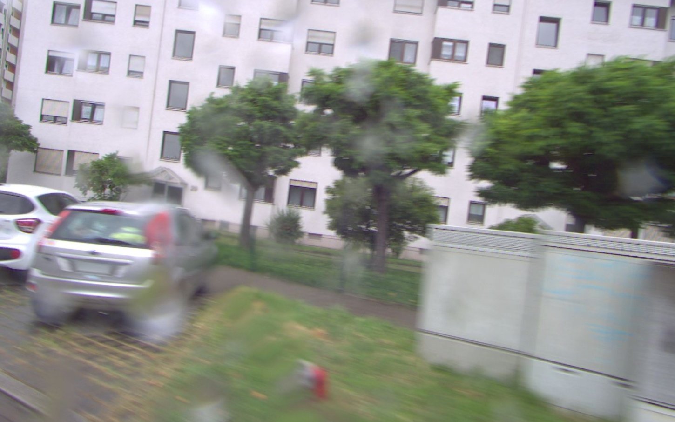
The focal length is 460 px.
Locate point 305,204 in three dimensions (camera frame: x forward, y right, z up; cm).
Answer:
(2640, -190, 33)

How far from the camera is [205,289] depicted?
308 inches

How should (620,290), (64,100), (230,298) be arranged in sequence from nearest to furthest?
(620,290) → (230,298) → (64,100)

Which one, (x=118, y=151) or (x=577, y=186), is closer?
(x=577, y=186)

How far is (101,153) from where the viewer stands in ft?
83.5

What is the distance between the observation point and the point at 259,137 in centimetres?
1264

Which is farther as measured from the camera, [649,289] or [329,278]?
[329,278]

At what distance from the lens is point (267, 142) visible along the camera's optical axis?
13.0 m

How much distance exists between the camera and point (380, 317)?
7562mm

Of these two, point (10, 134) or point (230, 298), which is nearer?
point (230, 298)

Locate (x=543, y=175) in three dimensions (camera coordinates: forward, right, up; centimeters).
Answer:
(894, 392, 64)

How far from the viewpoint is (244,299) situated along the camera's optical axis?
711 centimetres

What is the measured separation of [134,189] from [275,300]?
2089 cm

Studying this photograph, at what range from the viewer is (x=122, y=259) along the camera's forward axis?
5026 millimetres

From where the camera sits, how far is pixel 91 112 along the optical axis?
84.2 ft

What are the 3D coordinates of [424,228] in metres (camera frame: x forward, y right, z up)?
(13.45, 2.50, -0.49)

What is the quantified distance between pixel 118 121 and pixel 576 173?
78.3 ft

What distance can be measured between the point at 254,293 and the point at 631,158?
6.75 meters

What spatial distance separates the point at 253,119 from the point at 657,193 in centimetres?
954

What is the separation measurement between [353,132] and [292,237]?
14537 millimetres

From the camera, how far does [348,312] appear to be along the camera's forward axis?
6775 mm

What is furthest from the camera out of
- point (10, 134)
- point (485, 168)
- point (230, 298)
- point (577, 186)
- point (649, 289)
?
point (10, 134)

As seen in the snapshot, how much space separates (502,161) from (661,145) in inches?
113
